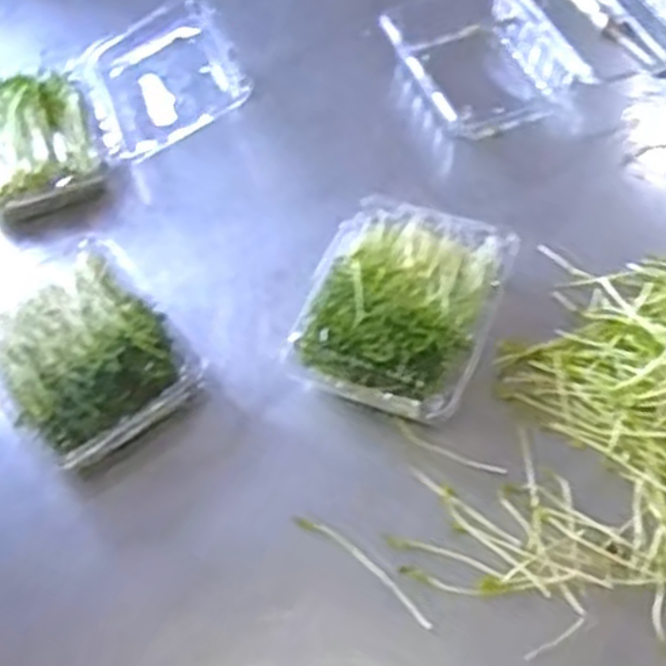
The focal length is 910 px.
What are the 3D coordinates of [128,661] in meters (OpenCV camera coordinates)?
(-0.129, 0.207, 0.584)

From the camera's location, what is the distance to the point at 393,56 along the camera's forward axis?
86.8cm

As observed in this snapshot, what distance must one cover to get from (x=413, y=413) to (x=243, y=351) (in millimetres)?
152

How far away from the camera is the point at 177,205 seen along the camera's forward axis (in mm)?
797

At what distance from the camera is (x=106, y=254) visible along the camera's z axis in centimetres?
72.2

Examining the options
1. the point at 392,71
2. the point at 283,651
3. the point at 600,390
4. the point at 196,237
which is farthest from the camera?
the point at 392,71

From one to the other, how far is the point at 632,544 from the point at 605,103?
0.415 metres

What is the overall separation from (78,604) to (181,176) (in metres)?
0.378

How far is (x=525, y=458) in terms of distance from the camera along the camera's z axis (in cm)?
63.5

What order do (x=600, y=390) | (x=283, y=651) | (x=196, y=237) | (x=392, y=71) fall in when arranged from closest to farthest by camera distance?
(x=283, y=651) → (x=600, y=390) → (x=196, y=237) → (x=392, y=71)

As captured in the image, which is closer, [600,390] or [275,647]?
[275,647]

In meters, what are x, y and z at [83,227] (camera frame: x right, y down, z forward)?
(-0.217, -0.092, 0.792)

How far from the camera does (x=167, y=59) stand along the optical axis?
0.854m

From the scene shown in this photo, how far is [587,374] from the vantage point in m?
0.656

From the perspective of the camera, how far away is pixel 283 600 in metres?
0.598

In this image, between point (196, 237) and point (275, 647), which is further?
point (196, 237)

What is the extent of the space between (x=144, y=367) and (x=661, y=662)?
383 mm

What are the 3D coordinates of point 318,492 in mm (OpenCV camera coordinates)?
(-10, 111, 639)

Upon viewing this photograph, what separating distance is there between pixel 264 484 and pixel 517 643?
19.7cm

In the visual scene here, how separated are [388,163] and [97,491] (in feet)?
1.218

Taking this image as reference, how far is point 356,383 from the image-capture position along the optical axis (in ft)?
2.099

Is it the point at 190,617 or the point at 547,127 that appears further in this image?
the point at 547,127

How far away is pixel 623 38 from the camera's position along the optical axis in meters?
0.857
